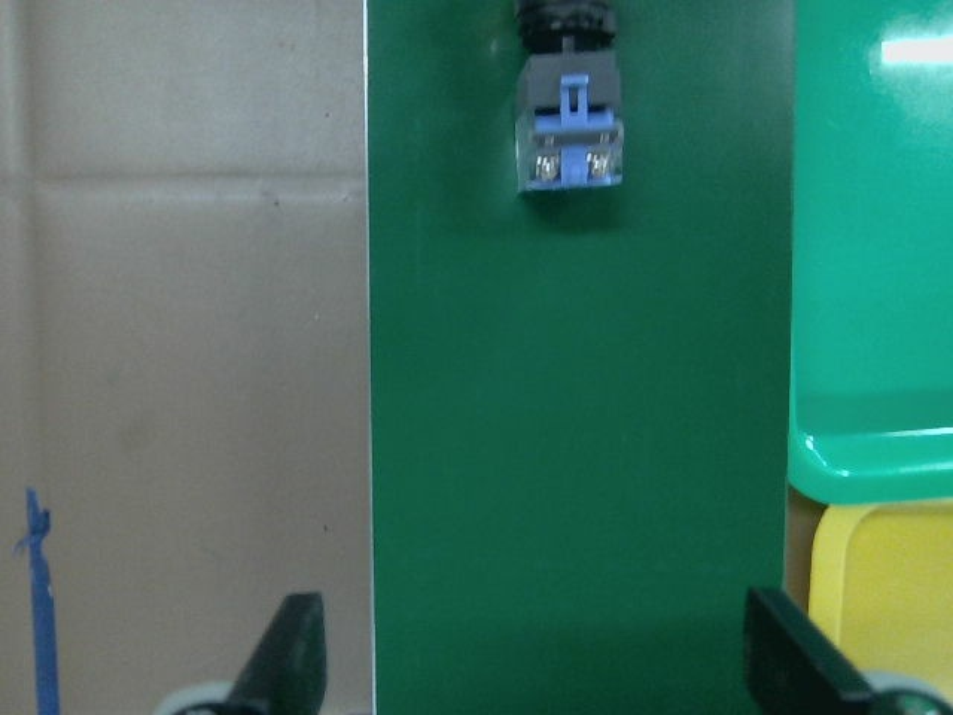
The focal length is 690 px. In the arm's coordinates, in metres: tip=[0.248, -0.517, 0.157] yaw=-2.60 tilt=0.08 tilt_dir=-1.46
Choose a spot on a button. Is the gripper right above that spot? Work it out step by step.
Button: pixel (568, 128)
Going straight down, the gripper lands at: (507, 520)
Gap right in the image ~ 0.021 m
Gap up in the image ~ 0.131 m
Image right, in the arm's axes = (cos(yaw), sin(yaw)) = (cos(-2.60), sin(-2.60)) = (-0.857, -0.516)
Image up, in the arm's axes = (-sin(yaw), cos(yaw)) = (0.516, -0.857)
Move = gap right * image right + gap up * image up = 0.021 * (-0.857, -0.516) + 0.131 * (0.516, -0.857) = (0.050, -0.123) m
New position = tip + move = (0.248, -0.517) + (0.050, -0.123) = (0.298, -0.640) m
Distance to move = sqrt(0.050**2 + (-0.123)**2) = 0.133 m
Lined up (within 0.02 m)? 0.133 >= 0.02, so no
